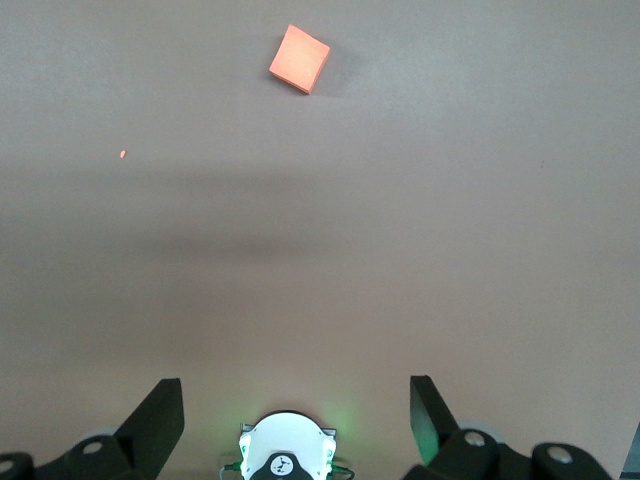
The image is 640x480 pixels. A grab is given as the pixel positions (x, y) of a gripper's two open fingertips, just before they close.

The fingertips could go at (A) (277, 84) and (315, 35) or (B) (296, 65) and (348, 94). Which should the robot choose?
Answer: A

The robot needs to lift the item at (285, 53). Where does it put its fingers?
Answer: [[275, 47], [326, 77]]

